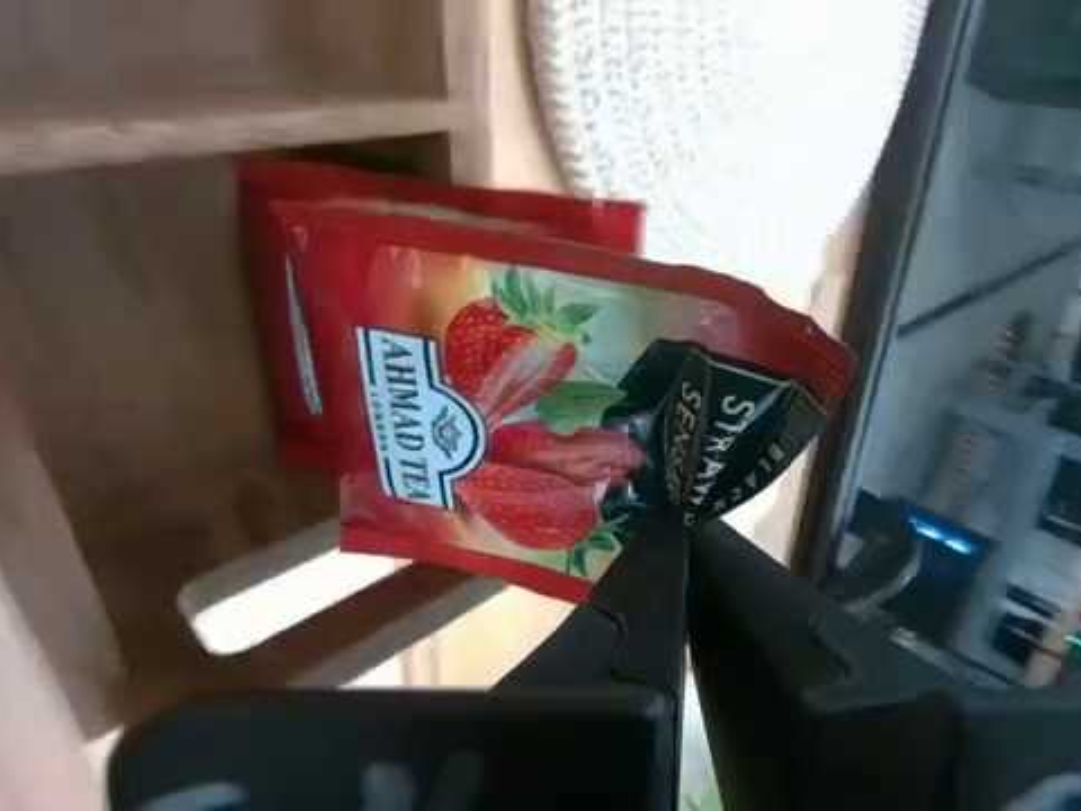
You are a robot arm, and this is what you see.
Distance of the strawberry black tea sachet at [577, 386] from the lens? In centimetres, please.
Estimated at 10 centimetres.
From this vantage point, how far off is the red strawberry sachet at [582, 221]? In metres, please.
Roughly 0.11 metres from the viewpoint.
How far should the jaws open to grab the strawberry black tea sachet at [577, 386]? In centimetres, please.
Somewhere near 7 centimetres.
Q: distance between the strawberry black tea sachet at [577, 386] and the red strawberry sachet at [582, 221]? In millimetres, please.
About 25 millimetres, straight-line.
